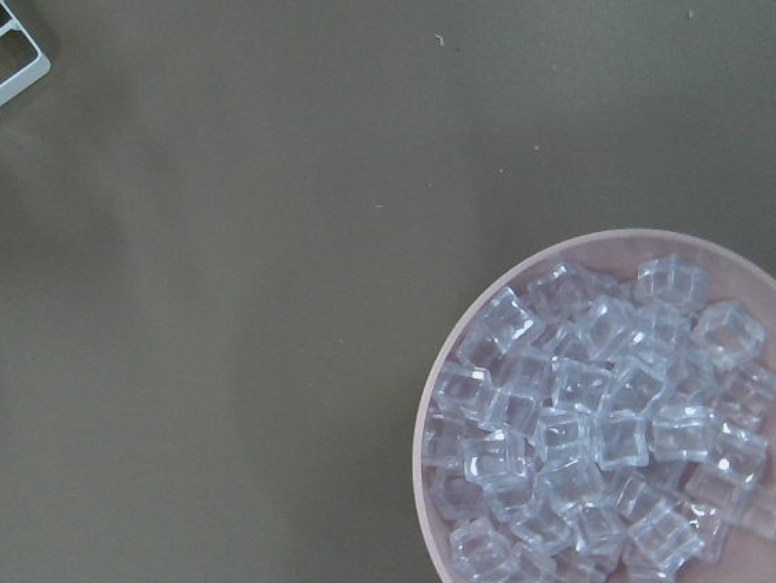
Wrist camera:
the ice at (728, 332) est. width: 1.3 in
